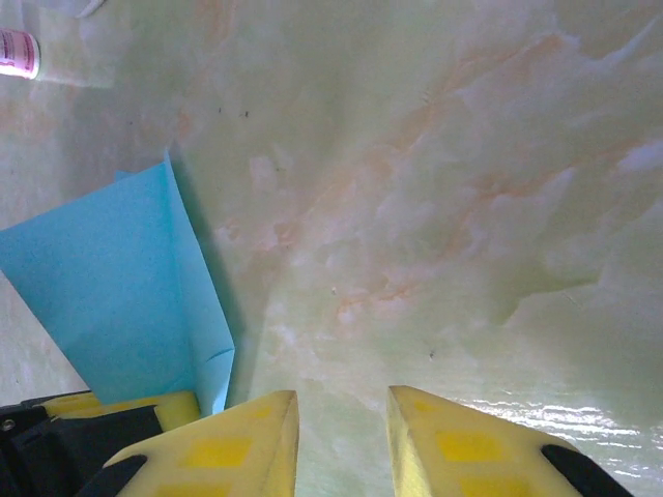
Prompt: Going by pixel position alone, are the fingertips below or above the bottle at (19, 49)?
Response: below

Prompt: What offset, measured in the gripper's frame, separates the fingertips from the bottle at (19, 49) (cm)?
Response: left 21 cm, up 8 cm and forward 22 cm

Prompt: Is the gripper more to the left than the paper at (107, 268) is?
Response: no

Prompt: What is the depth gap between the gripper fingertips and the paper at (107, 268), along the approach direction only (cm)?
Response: 10 cm

